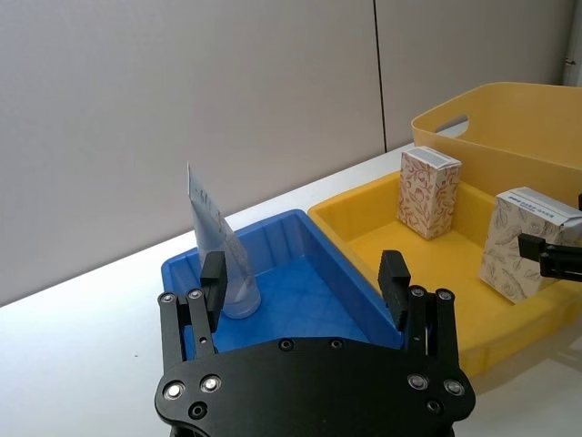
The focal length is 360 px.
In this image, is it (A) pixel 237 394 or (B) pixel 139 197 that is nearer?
(A) pixel 237 394

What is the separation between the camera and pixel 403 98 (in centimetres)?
63.4

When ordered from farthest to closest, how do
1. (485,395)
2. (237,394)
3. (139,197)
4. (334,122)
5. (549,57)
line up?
(549,57)
(334,122)
(139,197)
(485,395)
(237,394)

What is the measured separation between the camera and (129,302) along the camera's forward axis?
1.507 feet

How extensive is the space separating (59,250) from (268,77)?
0.374 metres

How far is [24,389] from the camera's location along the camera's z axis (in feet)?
1.184

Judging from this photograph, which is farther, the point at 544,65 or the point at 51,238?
the point at 544,65

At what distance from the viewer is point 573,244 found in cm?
27.4

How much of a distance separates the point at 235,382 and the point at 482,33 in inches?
29.06

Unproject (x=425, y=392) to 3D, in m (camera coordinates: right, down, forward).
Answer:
(0.040, 0.052, 0.106)

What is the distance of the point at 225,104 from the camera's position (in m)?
0.493

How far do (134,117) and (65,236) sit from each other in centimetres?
18.7

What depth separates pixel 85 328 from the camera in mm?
429

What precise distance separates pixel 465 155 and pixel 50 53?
465 millimetres

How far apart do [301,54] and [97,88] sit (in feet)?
0.889

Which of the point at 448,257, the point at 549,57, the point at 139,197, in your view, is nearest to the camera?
the point at 448,257

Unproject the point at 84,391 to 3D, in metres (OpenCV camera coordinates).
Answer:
(-0.207, 0.173, 0.356)

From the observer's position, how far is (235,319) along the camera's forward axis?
1.237 feet

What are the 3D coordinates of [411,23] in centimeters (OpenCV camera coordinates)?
(19.2, -31.2, 56.3)

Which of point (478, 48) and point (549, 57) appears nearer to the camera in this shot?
point (478, 48)

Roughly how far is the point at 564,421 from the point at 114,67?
540mm

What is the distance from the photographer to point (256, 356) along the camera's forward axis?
11.9 cm

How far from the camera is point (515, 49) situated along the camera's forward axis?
0.682 metres
